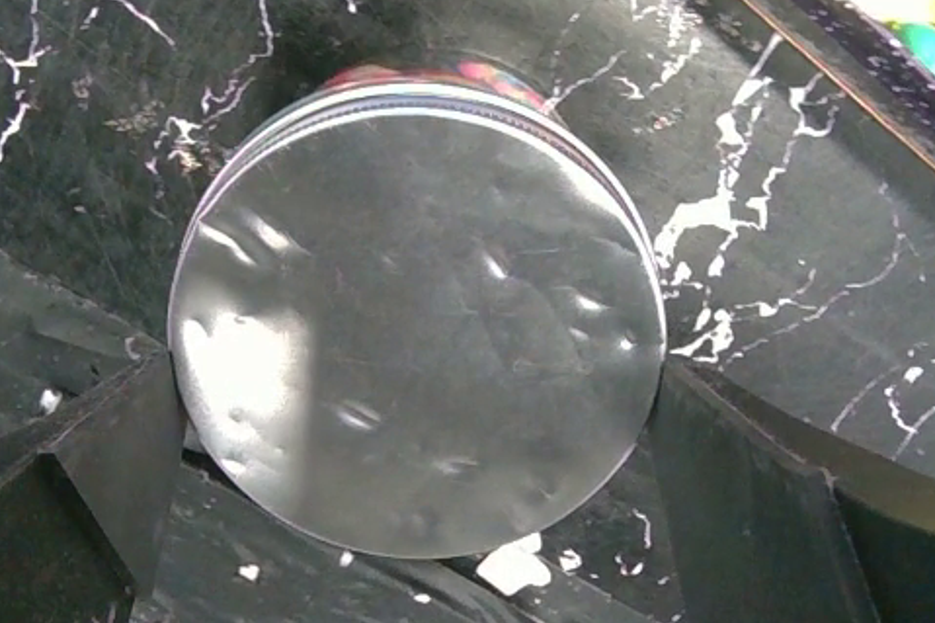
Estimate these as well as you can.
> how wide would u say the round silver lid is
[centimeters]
I'd put it at 8cm.
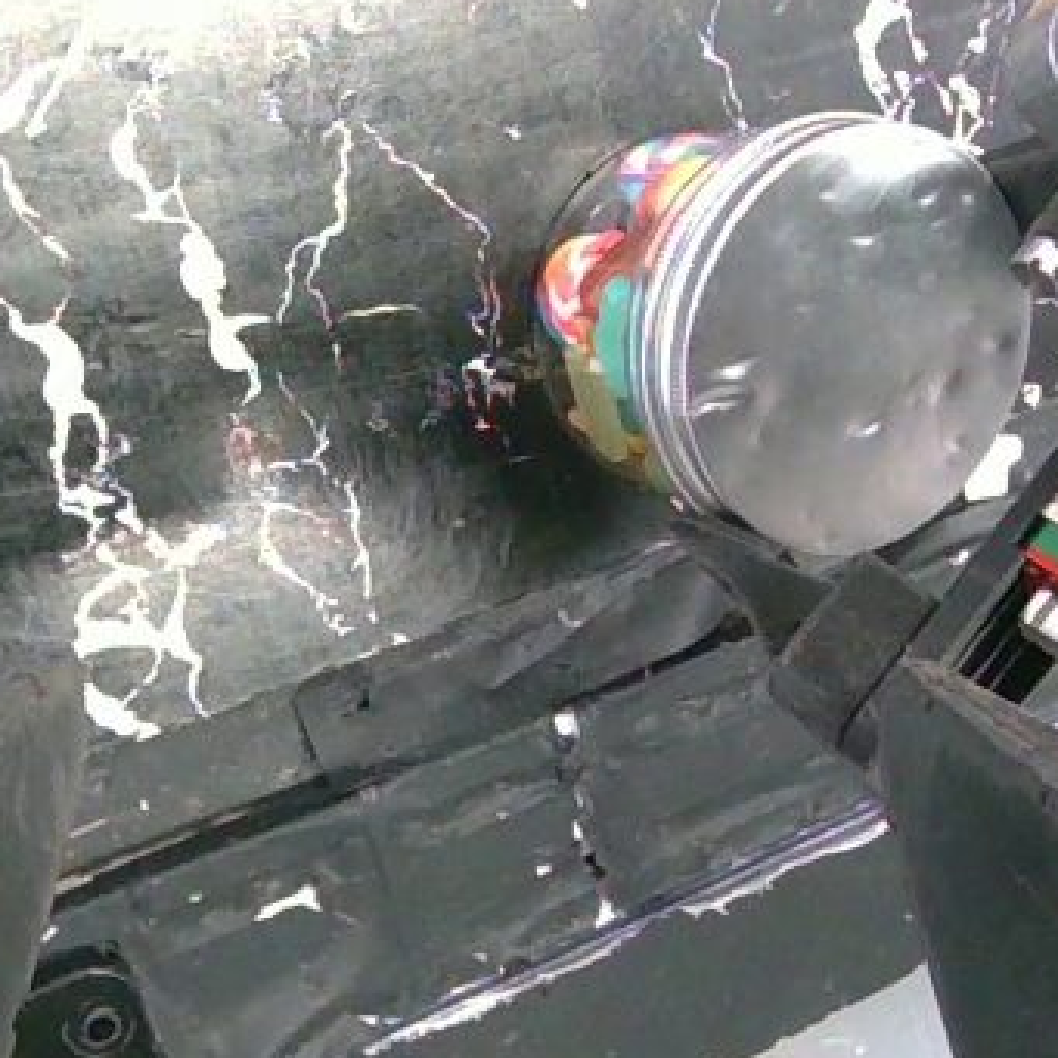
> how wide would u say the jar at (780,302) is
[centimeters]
I'd put it at 10cm.
